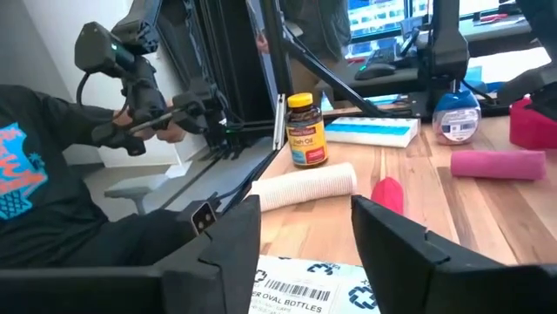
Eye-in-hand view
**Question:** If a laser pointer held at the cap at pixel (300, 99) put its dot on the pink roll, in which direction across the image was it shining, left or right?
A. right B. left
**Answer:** A.

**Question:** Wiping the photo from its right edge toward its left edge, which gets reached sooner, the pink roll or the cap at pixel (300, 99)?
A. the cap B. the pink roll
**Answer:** B.

